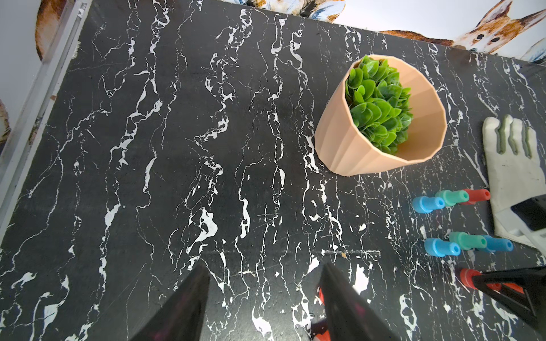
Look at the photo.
If you pull the potted plant near (355,141) toward the centre of the photo, on which side of it are you, left or right?
=> left
Applying a synthetic depth-of-field filter focused right near the lens, which would lose more detail, the red cap near (478,194) or the potted plant near (355,141)?
=> the red cap
After applying np.flipud to the image, which would appear higher, the red cap near (478,194) or the potted plant near (355,141)?
=> the red cap
Would the potted plant near (355,141) survive a crop that discards everything to the right of the gripper?
=> no
Someone ordered these by distance from the lens, farthest first: the potted plant near (355,141), then the red cap near (478,194). Is that correct or wrong?
=> wrong
Suppose a hand presses on the camera-view right side of the red cap near (478,194) and shoves it sideways; will the red cap near (478,194) go away from the gripper or toward the gripper?
=> toward the gripper
